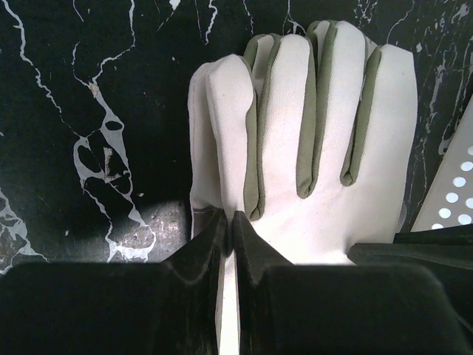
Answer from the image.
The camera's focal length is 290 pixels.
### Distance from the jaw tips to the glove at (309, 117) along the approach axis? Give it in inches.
About 1.7 in

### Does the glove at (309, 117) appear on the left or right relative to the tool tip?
Right

